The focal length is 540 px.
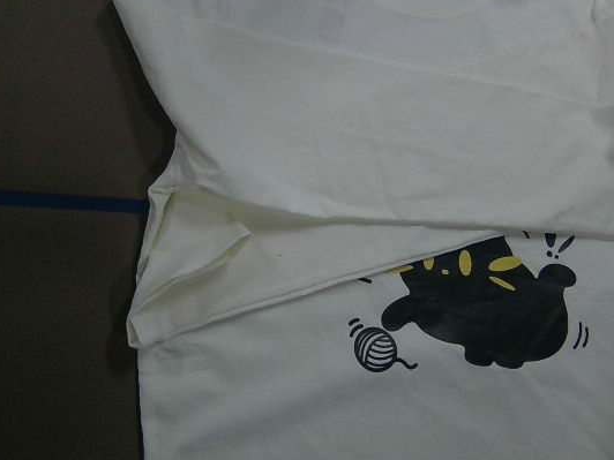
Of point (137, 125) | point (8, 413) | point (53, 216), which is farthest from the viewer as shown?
point (137, 125)

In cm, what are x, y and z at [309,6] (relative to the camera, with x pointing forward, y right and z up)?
(43.7, 0.2, 18.4)

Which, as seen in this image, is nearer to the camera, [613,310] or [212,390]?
[212,390]

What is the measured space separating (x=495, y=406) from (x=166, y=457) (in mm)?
231

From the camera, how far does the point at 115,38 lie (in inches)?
15.26

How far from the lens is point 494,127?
0.455m

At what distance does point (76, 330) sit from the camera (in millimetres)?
337

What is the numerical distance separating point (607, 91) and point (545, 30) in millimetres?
79

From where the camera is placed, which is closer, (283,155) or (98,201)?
(98,201)

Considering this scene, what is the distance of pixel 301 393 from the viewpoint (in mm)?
362

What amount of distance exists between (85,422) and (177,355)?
6.6cm

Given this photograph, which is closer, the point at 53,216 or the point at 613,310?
the point at 53,216

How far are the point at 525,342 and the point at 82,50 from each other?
393mm

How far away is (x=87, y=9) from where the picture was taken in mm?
387

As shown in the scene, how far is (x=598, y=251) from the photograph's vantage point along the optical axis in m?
0.450

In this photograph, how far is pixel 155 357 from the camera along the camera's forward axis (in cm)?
34.4

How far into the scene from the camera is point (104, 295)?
1.134ft

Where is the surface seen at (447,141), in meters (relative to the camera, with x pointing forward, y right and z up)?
(0.439, 0.113, 0.072)

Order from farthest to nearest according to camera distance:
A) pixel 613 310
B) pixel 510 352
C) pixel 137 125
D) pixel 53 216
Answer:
pixel 613 310, pixel 510 352, pixel 137 125, pixel 53 216

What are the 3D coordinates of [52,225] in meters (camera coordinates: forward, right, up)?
(0.347, -0.168, 0.003)

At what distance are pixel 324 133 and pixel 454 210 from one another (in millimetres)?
117

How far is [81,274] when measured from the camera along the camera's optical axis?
1.131 feet

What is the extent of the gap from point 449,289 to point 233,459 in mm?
194
